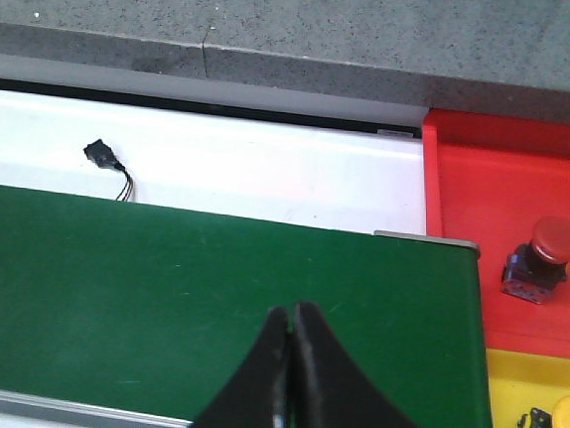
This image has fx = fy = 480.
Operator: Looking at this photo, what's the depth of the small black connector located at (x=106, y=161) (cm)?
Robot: 47.8
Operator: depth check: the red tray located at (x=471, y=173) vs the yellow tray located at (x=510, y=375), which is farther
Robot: red tray
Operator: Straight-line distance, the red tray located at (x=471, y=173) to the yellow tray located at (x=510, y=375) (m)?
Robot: 0.202
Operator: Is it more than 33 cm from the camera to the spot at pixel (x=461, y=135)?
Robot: yep
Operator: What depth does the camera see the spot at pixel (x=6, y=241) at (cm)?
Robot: 35.8
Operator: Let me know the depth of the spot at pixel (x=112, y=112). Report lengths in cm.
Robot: 52.5
